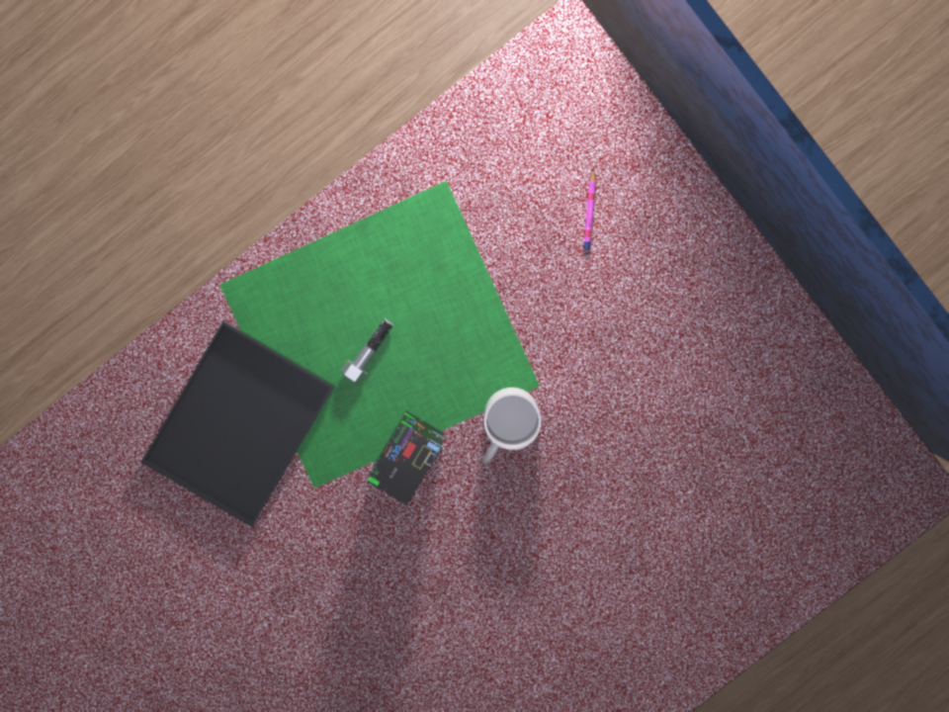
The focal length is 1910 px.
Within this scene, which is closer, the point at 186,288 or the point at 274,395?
the point at 274,395

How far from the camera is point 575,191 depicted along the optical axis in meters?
2.740

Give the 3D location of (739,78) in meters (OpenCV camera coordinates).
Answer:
(0.313, -0.327, 2.249)

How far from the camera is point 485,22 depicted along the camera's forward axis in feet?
11.035

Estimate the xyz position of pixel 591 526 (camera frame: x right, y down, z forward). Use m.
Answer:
(0.171, 0.248, 2.777)

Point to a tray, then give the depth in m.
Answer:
(237,423), 2.766 m

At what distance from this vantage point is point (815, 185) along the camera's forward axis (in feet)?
7.566

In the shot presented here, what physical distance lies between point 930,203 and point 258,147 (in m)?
1.196

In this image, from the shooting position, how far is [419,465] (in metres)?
2.601

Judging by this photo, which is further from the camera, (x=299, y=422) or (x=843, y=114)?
(x=843, y=114)

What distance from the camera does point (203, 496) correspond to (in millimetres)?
2753

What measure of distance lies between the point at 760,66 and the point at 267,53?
0.871 metres

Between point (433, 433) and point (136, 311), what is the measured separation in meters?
0.920

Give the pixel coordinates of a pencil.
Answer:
[589, 212]

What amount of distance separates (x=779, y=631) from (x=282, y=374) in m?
0.816

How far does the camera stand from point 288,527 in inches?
109.48

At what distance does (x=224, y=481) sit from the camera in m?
2.773

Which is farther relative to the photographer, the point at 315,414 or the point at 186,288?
the point at 186,288

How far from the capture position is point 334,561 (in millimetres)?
2784
